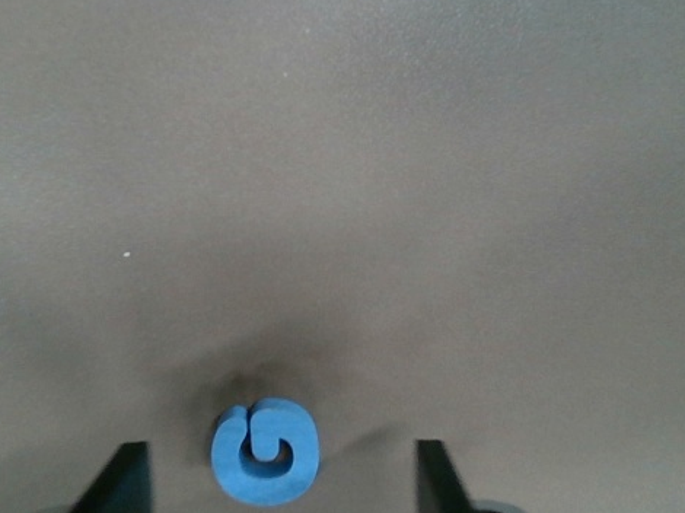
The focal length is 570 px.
Prompt: What two moves in the plane at right angles to the fingers would put the TCP in line with the small blue letter at <265, 453> in centimetres?
Response: left: 0.5 cm / up: 0.2 cm

